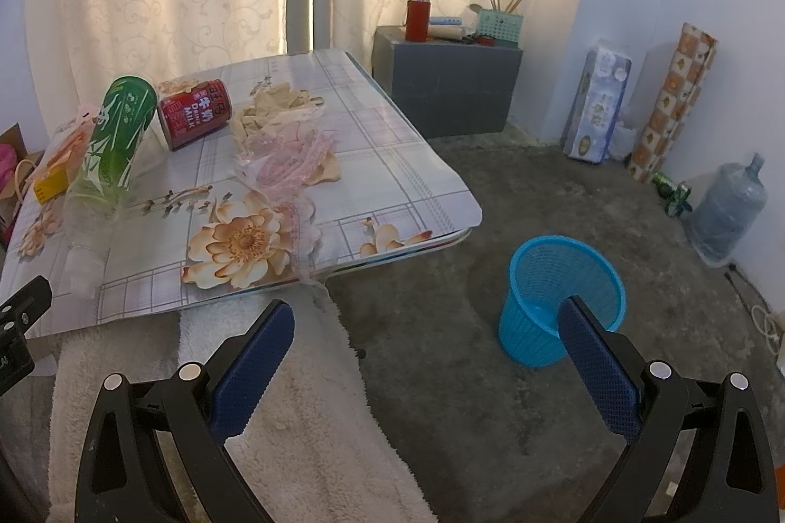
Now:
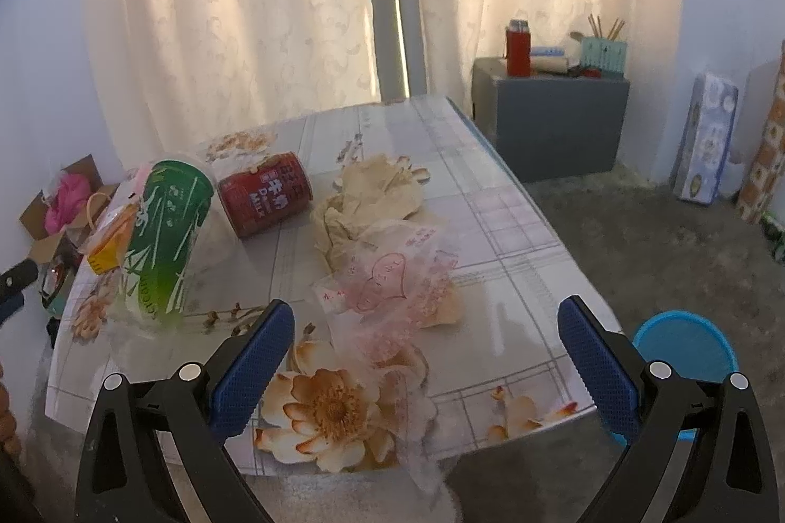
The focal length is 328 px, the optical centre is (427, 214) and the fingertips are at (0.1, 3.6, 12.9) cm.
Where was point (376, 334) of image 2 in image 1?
[277, 185]
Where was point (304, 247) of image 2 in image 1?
[223, 149]
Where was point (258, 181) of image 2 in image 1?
[191, 99]
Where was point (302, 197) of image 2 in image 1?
[223, 113]
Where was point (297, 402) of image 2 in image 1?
[216, 241]
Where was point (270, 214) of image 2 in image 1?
[198, 125]
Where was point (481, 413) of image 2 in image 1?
[355, 234]
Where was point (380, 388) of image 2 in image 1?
[279, 222]
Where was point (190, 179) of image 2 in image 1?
[143, 91]
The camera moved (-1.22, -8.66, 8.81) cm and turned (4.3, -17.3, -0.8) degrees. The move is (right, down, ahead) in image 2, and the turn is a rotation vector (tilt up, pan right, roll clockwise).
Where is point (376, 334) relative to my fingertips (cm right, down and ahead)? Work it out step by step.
Match in image 1: (277, 185)
Lens distortion: too large to triangulate
Depth ≈ 22.1 cm
Right of the camera ≈ -3.7 cm
Down from the camera ≈ 8.6 cm
Offset = (right, down, depth) - fingertips = (-3.7, 8.6, 22.1) - (0.1, 3.6, 12.9) = (-3.8, 5.0, 9.2) cm
If I closed now, would that point be between the fingertips? no
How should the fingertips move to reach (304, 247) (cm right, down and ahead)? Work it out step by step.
Match in image 1: (223, 149)
Lens distortion: too large to triangulate
Depth ≈ 30.8 cm
Right of the camera ≈ -12.3 cm
Down from the camera ≈ 3.3 cm
Offset = (right, down, depth) - fingertips = (-12.3, 3.3, 30.8) - (0.1, 3.6, 12.9) = (-12.4, -0.3, 17.9) cm
If I closed now, would that point be between the fingertips? no
